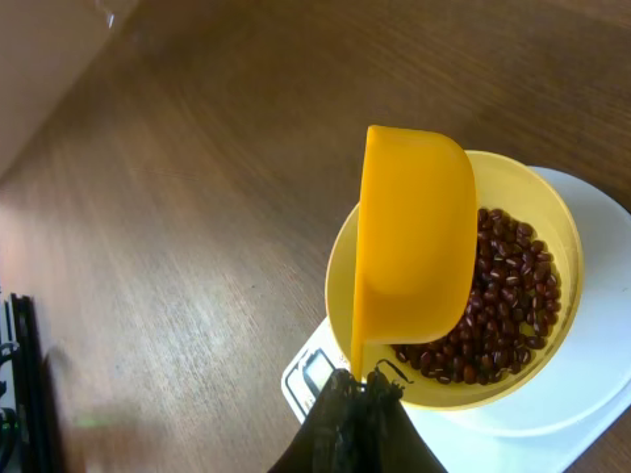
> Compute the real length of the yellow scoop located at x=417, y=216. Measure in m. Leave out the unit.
0.055
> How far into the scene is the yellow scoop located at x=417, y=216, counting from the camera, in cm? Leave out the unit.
10.2
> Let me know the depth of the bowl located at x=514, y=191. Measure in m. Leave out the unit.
0.205
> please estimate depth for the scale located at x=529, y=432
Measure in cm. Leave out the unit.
19.5
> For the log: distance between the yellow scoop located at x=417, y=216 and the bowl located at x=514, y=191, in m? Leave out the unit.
0.120
